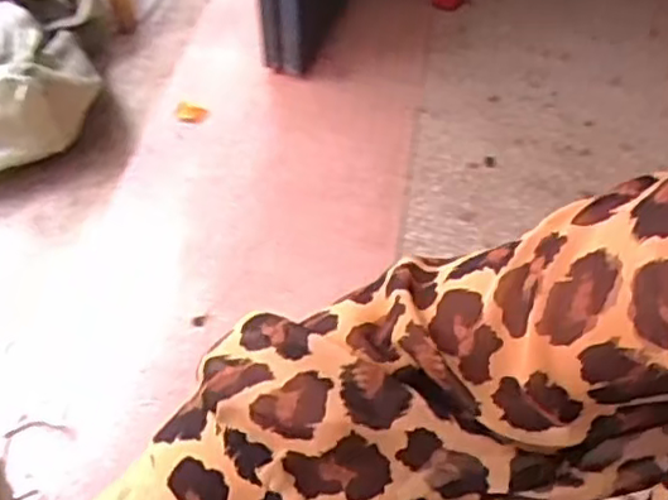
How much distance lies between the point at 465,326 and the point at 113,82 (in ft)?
5.039

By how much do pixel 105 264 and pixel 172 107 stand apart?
37.9 centimetres

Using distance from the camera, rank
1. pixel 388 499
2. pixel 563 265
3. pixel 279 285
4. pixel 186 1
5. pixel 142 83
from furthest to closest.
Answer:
pixel 186 1
pixel 142 83
pixel 279 285
pixel 388 499
pixel 563 265

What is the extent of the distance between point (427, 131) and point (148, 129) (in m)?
0.535

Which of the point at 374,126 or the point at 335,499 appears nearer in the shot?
the point at 335,499

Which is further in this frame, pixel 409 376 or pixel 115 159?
pixel 115 159

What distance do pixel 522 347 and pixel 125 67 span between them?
62.35 inches

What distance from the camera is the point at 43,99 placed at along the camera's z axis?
1297 mm

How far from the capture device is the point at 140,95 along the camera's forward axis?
1601 mm

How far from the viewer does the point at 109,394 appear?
1.109 meters

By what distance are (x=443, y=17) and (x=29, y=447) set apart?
4.007ft

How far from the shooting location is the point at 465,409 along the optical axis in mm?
260

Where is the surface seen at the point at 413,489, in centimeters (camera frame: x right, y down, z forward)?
(2.8, 8.4, 26.9)

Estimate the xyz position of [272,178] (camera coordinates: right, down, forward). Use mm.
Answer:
(-108, -124, 1384)

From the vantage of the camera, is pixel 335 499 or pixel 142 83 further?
pixel 142 83

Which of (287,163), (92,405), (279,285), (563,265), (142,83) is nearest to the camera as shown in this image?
(563,265)

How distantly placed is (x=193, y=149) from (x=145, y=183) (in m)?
0.112

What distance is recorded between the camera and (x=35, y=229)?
4.561 feet

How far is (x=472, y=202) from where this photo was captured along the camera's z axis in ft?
4.526

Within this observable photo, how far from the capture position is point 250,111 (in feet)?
4.943

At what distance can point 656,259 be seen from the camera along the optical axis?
8.52 inches

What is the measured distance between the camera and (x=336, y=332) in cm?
28.3

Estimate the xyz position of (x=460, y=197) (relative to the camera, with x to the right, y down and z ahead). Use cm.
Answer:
(22.7, -9.3, 139.3)
